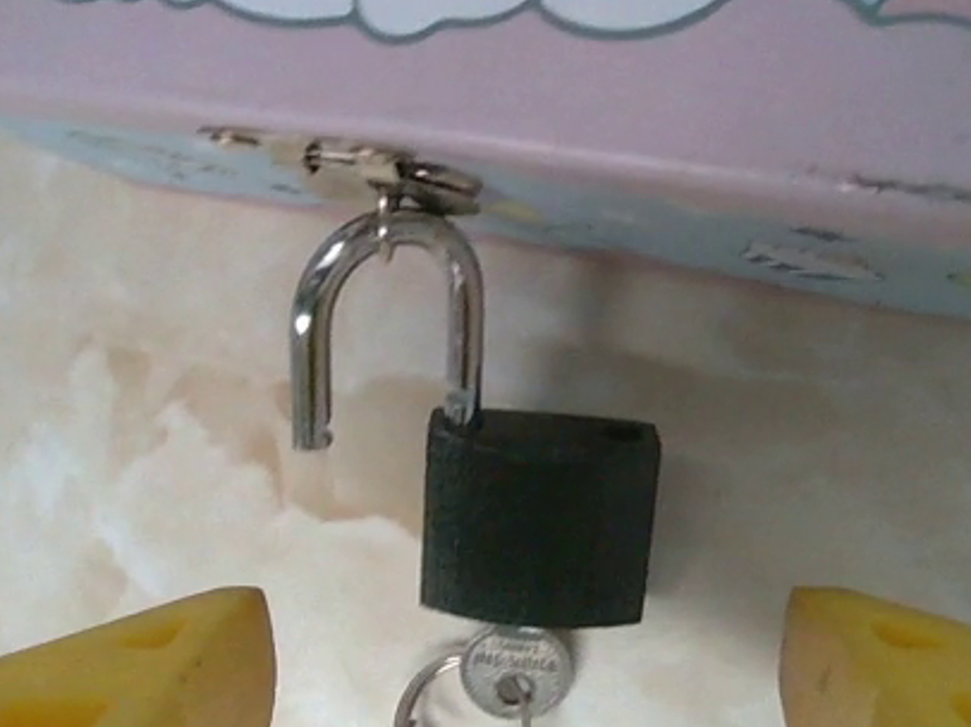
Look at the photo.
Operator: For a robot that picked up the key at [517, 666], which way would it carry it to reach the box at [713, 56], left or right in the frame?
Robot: Right
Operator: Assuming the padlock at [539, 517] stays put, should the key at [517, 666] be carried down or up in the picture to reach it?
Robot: Up
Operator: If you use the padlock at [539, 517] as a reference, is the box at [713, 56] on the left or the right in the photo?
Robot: Right
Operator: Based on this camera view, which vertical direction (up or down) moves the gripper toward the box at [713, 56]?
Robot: Up
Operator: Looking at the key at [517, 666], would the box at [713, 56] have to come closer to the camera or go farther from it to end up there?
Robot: Farther
